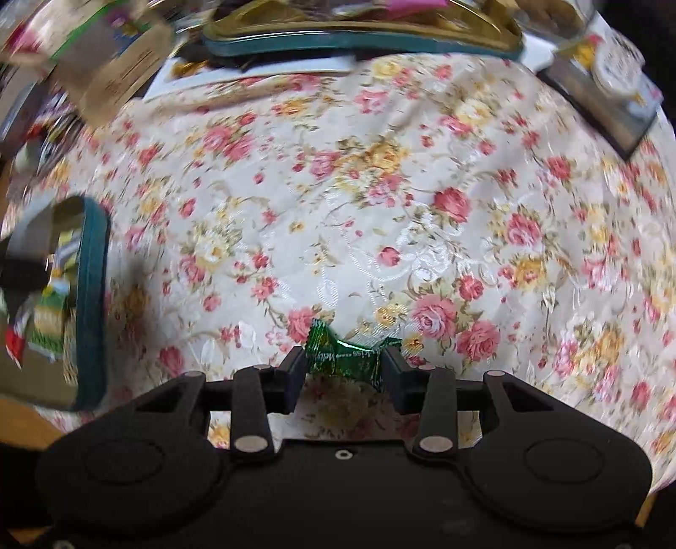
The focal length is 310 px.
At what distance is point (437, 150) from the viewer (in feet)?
0.659

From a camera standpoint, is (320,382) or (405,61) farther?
(405,61)

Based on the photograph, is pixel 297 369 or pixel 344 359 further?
pixel 344 359

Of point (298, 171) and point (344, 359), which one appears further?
point (298, 171)

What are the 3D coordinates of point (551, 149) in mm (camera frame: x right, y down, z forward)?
(162, -101, 194)

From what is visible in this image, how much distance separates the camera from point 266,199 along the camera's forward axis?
211 millimetres

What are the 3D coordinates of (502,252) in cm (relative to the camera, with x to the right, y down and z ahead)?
(10.0, -1.6, 18.4)

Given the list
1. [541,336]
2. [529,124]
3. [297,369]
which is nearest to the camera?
[297,369]

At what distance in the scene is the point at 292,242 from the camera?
0.202 meters

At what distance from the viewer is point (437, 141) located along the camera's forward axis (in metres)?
0.204

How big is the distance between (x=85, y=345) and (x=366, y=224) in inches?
9.26

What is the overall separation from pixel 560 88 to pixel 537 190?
0.438ft

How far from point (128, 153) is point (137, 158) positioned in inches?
0.83

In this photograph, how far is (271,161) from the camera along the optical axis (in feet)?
0.718

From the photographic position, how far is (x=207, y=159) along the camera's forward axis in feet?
0.743

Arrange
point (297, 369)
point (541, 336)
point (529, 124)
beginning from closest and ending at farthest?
point (297, 369) < point (541, 336) < point (529, 124)

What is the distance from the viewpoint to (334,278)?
7.56 inches

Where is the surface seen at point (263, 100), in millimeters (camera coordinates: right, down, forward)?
(-71, -153, 235)

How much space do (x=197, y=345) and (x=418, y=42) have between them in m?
0.284

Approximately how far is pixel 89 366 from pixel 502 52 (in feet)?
1.400

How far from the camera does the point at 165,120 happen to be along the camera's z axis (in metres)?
0.237

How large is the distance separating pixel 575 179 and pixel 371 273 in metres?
0.178

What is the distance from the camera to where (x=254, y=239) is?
0.205 meters
